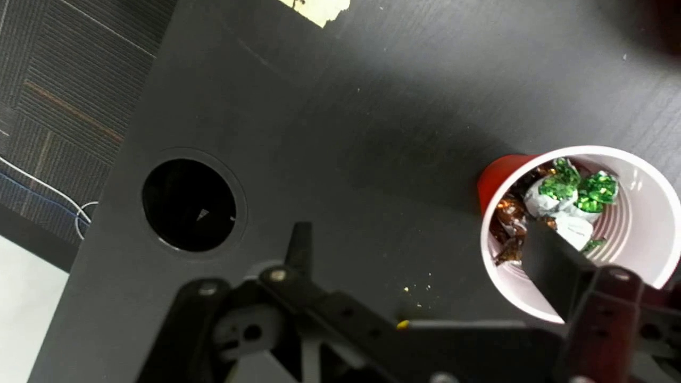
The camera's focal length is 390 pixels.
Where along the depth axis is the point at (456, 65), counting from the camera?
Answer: I'd estimate 24.4 centimeters.
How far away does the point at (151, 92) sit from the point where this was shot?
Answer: Around 26.3 centimeters.
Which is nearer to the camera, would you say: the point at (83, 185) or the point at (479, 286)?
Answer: Pretty sure it's the point at (479, 286).
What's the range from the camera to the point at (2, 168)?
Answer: Somewhere near 110.5 centimeters.
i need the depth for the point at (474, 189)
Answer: About 26.6 centimeters.
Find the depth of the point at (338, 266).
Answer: 29.4 centimeters or so.
